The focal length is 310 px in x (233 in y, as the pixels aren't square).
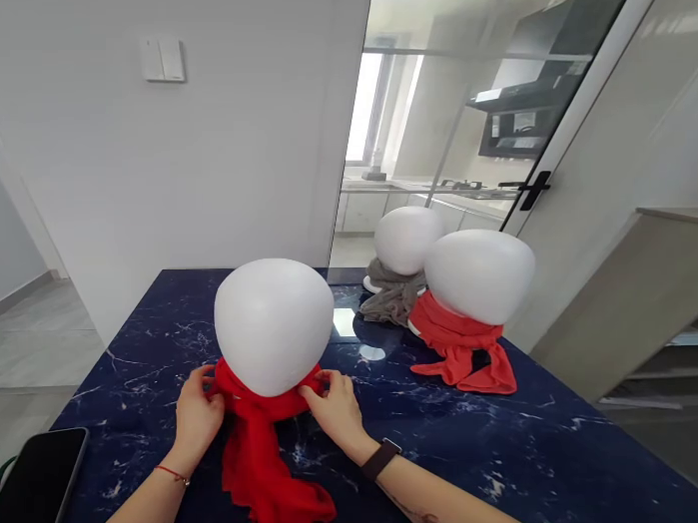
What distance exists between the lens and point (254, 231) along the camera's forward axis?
83.8 centimetres

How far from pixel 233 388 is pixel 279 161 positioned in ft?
2.32

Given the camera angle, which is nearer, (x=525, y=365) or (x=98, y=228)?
(x=525, y=365)

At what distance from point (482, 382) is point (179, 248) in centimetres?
84.1

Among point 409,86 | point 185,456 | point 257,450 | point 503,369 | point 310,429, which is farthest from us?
point 409,86

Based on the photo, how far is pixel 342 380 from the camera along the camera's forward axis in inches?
17.50

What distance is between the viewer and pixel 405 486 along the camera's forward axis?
0.32 metres

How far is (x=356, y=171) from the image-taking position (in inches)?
132.88

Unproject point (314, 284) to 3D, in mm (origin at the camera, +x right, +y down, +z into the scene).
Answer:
(-45, 39, 398)

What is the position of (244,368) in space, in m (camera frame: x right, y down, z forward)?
(-0.122, 0.170, 0.340)

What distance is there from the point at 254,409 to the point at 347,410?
0.12 m

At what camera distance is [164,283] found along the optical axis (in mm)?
767

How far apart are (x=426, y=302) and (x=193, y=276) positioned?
24.31 inches

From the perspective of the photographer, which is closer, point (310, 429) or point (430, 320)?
point (310, 429)

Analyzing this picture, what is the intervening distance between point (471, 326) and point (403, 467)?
0.37 metres

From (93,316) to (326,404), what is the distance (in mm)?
1040

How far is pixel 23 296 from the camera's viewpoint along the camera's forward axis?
1728mm

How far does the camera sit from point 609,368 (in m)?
1.35

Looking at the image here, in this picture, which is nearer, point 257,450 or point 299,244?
point 257,450

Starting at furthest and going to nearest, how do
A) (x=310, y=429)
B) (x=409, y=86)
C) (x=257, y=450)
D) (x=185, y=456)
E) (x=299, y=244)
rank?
(x=409, y=86) > (x=299, y=244) > (x=310, y=429) > (x=257, y=450) > (x=185, y=456)

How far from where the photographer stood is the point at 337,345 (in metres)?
0.62

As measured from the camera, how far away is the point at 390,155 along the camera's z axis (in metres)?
3.30

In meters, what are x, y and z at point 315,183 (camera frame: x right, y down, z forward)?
(-0.090, -0.266, 0.830)
